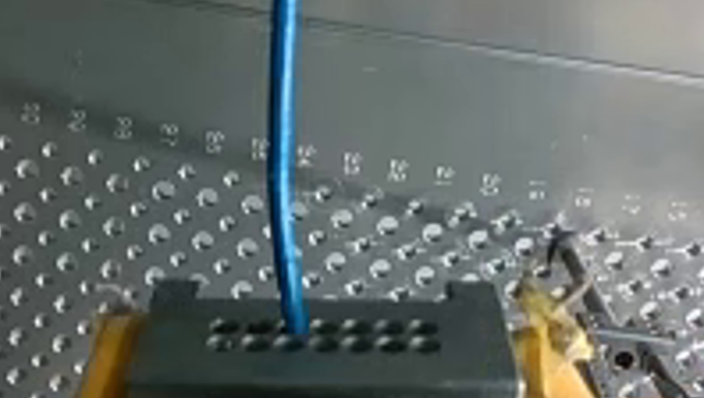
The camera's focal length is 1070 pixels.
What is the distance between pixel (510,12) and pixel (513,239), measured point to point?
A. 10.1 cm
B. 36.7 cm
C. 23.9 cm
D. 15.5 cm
A.
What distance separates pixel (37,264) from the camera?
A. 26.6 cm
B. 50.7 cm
B.
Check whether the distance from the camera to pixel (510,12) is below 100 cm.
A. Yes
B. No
A.
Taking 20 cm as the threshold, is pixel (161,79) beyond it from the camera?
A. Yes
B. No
A.
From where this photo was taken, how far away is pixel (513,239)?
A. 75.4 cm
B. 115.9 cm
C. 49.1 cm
C.
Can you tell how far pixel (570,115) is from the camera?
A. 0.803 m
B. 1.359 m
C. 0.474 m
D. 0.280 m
C.
